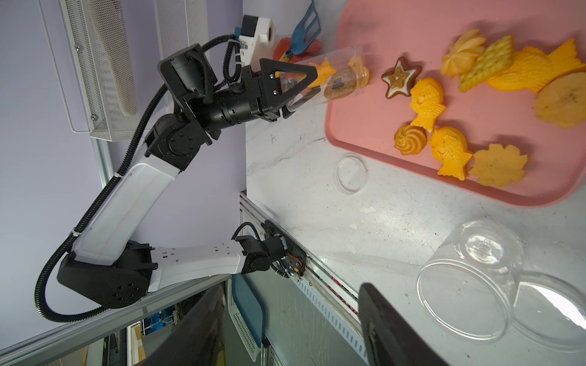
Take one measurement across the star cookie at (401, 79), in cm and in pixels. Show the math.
True size: about 4.1 cm
Edge pixels: (385, 72), (413, 85)
Size in pixels = sqrt((413 - 385)^2 + (85 - 72)^2) = 31 px
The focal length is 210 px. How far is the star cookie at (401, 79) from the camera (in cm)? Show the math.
Depth = focal length * true size / size in pixels = 210 * 4.1 / 31 = 27.8 cm
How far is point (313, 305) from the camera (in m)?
0.546
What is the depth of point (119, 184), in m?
0.299
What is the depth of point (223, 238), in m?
0.881
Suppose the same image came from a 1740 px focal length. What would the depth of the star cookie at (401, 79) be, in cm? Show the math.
Depth = focal length * true size / size in pixels = 1740 * 4.1 / 31 = 230.1 cm
